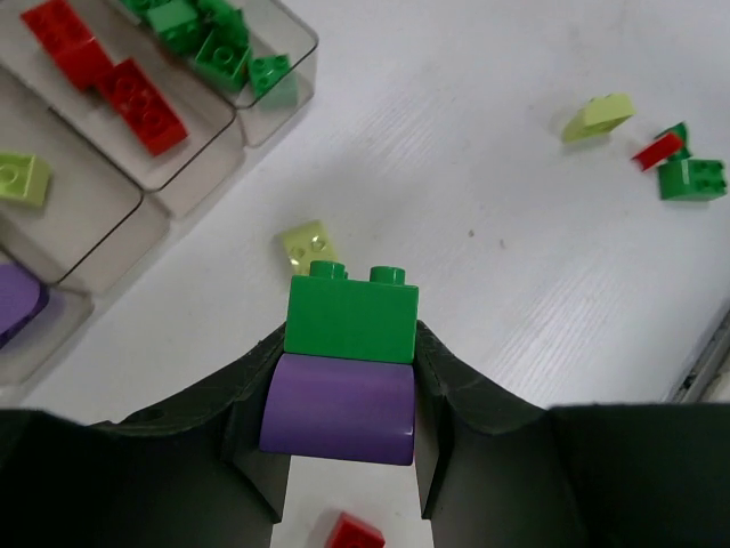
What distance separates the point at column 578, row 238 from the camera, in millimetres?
374 millimetres

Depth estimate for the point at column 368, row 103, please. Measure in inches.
14.5 inches

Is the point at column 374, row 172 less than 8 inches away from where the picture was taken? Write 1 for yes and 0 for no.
0

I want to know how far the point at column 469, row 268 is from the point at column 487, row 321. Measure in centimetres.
4.4 centimetres

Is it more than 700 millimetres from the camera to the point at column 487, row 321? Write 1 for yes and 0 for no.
0

